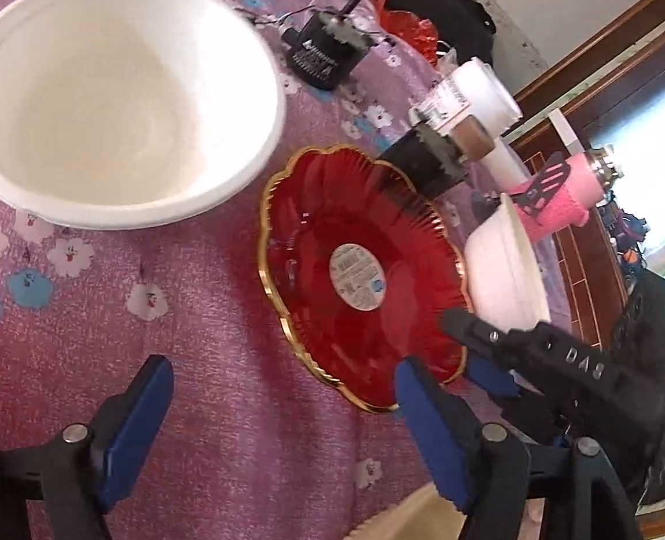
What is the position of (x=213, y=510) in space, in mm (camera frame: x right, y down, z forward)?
(-47, 103, 120)

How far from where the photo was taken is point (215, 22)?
14.8 cm

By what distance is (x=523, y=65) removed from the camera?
143.1 centimetres

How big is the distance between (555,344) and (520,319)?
90mm

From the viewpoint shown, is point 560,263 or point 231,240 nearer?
point 231,240

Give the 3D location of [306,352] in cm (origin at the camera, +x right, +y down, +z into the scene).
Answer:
(-1.1, 3.5, 14.9)

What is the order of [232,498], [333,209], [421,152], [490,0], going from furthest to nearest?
[490,0] → [421,152] → [333,209] → [232,498]

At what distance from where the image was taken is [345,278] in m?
0.215

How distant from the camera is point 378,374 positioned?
7.75 inches

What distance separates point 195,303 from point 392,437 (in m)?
0.138

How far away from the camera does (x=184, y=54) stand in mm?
158

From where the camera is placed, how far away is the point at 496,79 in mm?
343

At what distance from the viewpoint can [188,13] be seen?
0.469ft

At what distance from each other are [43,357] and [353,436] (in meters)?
0.156

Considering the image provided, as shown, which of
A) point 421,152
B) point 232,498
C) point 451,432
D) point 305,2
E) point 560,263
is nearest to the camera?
point 451,432

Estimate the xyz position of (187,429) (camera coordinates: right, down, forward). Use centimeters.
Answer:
(-5.9, 6.7, 12.9)

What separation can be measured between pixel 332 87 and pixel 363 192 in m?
0.129

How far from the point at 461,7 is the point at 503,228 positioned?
54.36 inches

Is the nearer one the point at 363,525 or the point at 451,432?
the point at 451,432

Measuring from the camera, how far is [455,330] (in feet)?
0.661

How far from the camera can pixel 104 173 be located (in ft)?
0.468

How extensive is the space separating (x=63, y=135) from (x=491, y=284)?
28.8cm

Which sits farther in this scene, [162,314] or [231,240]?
[231,240]
